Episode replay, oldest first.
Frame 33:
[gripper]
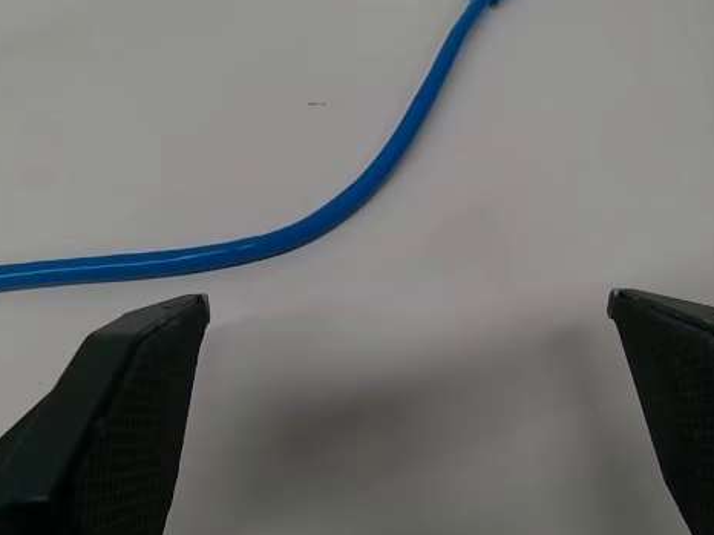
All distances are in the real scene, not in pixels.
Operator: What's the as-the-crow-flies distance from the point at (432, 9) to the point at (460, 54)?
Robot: About 0.016 m.
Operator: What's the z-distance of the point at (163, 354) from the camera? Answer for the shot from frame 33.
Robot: About 0.080 m.
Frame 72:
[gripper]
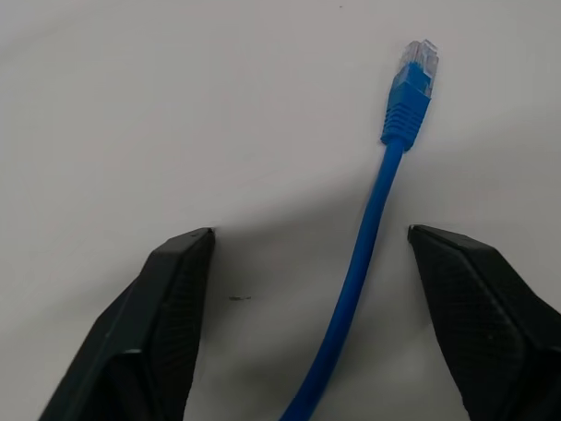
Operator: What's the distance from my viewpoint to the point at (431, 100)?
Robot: About 0.114 m.
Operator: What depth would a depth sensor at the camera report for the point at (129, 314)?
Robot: About 0.062 m.
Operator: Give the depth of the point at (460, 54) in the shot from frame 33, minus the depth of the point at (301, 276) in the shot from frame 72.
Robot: 0.057 m.
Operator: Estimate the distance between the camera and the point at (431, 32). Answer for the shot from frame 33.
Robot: About 0.156 m.
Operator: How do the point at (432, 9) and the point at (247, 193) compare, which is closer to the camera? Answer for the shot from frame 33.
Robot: The point at (247, 193).
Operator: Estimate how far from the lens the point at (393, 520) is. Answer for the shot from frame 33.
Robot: About 0.106 m.
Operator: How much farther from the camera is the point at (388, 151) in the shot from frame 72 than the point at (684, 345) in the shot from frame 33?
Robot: 0.022 m.
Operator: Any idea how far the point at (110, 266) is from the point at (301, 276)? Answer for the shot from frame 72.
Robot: About 0.053 m.
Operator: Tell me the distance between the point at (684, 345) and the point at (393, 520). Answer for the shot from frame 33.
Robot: About 0.056 m.
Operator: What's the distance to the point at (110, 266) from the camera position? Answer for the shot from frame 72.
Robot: About 0.100 m.
